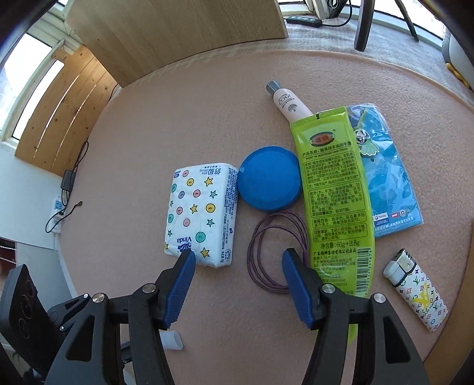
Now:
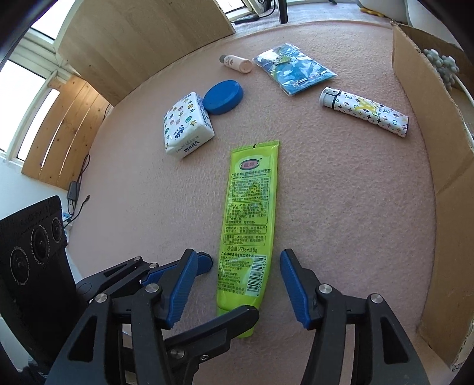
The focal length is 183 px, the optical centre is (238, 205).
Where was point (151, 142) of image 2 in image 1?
[150, 191]
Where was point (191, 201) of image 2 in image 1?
[198, 319]
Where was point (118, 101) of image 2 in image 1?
[127, 83]
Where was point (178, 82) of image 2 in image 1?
[196, 96]
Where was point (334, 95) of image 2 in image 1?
[405, 272]
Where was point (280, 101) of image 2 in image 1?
hidden
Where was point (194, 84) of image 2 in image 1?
[218, 116]
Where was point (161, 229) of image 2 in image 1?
hidden
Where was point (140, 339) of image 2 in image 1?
on the gripper
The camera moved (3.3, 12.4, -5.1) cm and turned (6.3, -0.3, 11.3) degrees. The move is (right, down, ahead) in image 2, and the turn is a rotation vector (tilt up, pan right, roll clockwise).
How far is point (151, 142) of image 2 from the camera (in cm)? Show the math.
Match in image 1: (150, 191)
Lens distortion: too large to triangulate
Estimated depth ~ 25.2 cm
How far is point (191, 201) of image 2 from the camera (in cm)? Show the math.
Match in image 1: (198, 319)
Lens distortion: too large to triangulate
Estimated depth ~ 17.6 cm
